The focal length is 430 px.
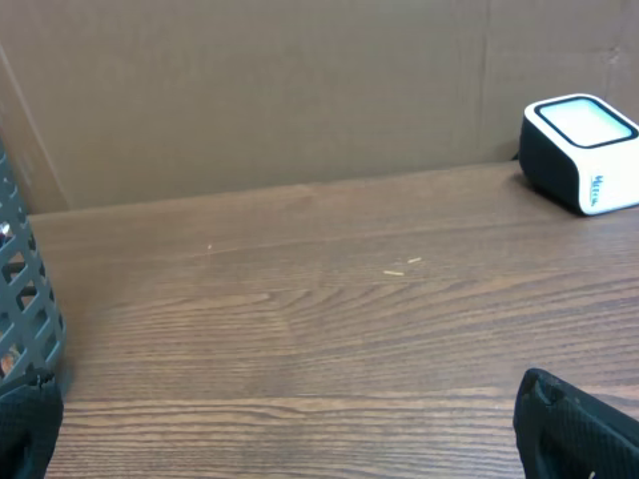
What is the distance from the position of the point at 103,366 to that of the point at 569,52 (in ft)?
2.024

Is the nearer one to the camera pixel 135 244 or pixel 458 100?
pixel 135 244

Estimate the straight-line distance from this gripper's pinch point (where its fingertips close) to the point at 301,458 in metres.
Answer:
0.199

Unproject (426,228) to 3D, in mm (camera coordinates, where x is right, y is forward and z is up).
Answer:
(115, 482, 12)

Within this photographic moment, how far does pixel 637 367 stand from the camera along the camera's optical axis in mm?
298

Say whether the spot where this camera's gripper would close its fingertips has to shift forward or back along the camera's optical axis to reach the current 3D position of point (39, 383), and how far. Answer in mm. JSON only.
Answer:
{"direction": "back", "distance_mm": 19}

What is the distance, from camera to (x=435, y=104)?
58.0cm

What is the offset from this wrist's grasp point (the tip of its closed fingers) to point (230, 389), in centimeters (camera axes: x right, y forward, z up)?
(-5.7, 22.3, -7.8)

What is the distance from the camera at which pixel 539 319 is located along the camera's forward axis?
0.345 m

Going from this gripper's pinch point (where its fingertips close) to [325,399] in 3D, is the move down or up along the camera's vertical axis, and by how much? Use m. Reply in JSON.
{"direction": "down", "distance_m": 0.077}

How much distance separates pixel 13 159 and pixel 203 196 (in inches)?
12.46

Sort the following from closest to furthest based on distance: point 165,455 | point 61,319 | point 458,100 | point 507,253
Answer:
point 165,455 < point 61,319 < point 507,253 < point 458,100

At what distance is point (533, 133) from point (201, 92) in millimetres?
415

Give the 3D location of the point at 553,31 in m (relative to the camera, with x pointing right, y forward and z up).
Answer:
(0.274, 0.532, 0.246)

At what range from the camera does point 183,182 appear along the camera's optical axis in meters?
0.655

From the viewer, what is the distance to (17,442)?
2.51 inches

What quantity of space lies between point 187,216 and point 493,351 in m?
0.423

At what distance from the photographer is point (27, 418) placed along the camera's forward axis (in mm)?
67

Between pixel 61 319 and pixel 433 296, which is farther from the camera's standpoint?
pixel 433 296

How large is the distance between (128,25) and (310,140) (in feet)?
0.936

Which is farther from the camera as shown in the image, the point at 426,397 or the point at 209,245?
the point at 209,245

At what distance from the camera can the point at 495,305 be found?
365 mm

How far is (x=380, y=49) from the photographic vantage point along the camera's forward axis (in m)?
0.549

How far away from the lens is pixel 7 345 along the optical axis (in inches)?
9.74

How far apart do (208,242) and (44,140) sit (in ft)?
1.166

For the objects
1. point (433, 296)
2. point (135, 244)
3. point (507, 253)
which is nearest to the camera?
point (433, 296)

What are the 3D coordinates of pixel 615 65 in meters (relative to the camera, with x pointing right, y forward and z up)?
(0.355, 0.549, 0.209)
